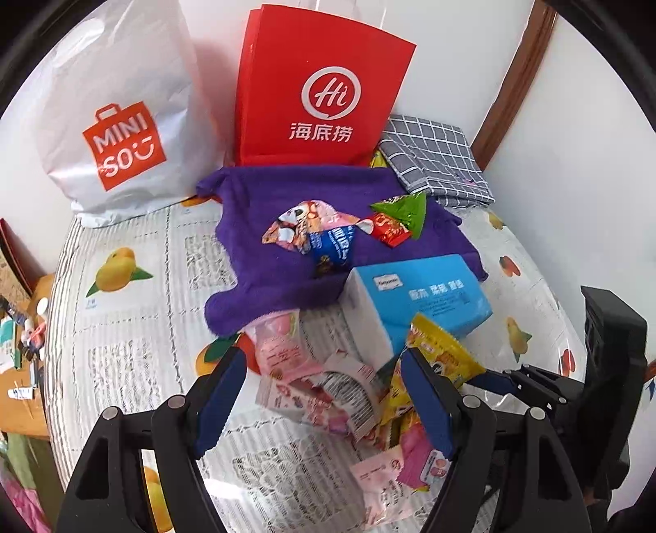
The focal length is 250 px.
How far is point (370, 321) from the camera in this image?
0.206m

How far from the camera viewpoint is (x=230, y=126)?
33.6cm

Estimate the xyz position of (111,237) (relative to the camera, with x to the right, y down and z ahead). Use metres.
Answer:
(-0.274, -0.061, 0.237)

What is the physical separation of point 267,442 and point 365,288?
151 mm

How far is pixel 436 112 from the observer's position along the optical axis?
466mm

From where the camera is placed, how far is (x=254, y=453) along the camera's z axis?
0.529 feet

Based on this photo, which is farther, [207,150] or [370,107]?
[370,107]

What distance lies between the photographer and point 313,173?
0.354m

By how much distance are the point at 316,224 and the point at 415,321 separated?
0.142 metres

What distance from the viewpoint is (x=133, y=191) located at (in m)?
0.227

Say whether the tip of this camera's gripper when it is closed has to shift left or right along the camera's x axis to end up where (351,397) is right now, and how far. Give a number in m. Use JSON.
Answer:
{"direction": "right", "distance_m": 0.022}

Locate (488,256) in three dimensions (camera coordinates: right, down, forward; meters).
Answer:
(0.309, -0.053, 0.394)

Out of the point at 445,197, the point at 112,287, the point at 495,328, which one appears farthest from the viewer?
the point at 445,197

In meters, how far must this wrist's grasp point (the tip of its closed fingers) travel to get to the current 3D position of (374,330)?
0.084

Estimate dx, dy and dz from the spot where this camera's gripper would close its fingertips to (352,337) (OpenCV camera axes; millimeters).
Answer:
(29, 16, 112)

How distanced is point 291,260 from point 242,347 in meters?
0.109

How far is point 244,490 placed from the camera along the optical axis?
14.0 cm

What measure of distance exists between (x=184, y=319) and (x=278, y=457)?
14.9 cm

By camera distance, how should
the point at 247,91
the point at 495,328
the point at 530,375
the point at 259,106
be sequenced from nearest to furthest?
the point at 530,375
the point at 247,91
the point at 259,106
the point at 495,328

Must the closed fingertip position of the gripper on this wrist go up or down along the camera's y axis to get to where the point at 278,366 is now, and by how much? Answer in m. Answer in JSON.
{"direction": "down", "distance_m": 0.030}

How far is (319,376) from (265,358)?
0.045 meters

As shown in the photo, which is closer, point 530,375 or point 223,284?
point 530,375

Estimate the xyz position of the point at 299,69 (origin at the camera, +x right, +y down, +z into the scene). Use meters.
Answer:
(-0.028, -0.259, 0.220)

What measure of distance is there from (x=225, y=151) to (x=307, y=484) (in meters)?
0.409

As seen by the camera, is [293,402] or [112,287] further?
[112,287]

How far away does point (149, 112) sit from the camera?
165 mm

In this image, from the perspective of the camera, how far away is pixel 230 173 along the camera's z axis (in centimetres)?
29.0
